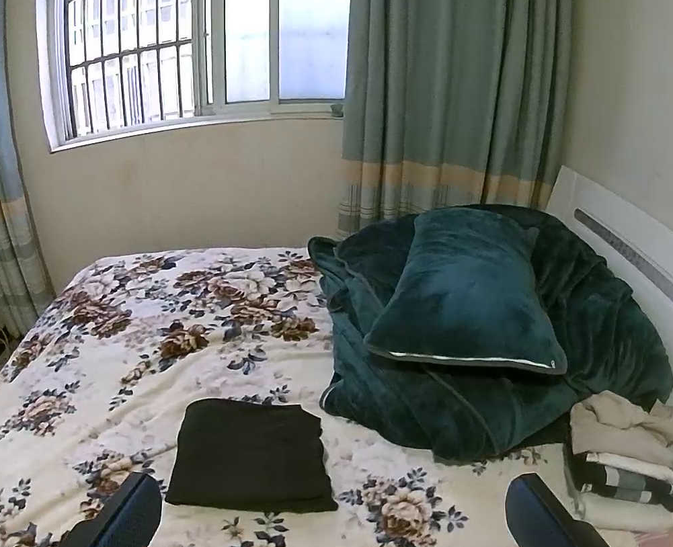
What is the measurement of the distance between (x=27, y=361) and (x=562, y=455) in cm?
160.1

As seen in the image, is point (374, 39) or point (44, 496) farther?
point (374, 39)

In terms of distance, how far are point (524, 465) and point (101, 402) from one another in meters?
1.070

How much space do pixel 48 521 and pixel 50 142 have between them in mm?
1849

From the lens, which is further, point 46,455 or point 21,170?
point 21,170

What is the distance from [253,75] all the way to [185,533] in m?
1.805

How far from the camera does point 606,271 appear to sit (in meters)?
1.112

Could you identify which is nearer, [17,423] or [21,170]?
[17,423]

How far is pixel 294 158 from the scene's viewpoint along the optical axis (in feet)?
5.744

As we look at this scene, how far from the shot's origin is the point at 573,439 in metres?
0.776

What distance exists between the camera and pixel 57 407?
2.946 ft

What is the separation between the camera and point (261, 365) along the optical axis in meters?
1.074

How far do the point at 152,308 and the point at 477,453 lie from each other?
3.614 feet

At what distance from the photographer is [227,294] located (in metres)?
1.381

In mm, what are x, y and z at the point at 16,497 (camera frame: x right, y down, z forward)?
(-736, 456, 630)

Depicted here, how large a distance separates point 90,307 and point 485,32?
73.56 inches

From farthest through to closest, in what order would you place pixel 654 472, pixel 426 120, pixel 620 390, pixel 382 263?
pixel 426 120
pixel 382 263
pixel 620 390
pixel 654 472

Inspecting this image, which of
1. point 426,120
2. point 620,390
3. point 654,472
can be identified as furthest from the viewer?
point 426,120

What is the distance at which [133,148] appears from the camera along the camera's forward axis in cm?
172.7

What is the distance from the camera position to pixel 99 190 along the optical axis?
5.933 ft

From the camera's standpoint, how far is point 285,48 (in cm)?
169.1

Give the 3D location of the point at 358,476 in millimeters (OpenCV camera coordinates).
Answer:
(47, 418, 789)

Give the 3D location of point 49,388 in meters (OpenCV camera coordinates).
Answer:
(-0.835, 0.286, 0.964)
